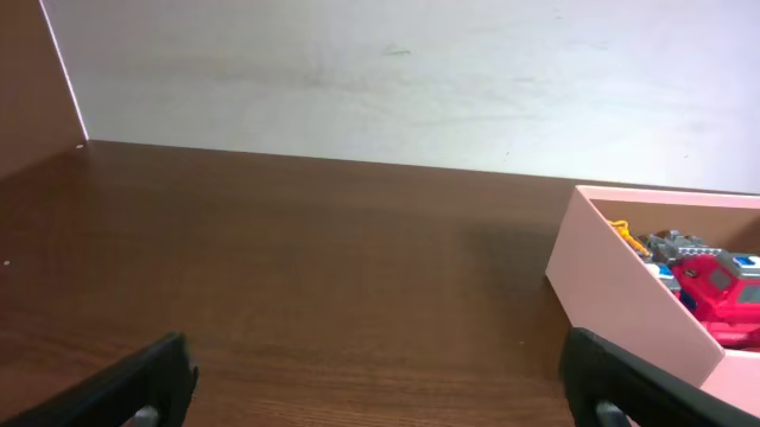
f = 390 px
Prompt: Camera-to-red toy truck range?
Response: 29.4 cm

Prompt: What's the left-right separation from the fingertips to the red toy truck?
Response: right 26.1 cm

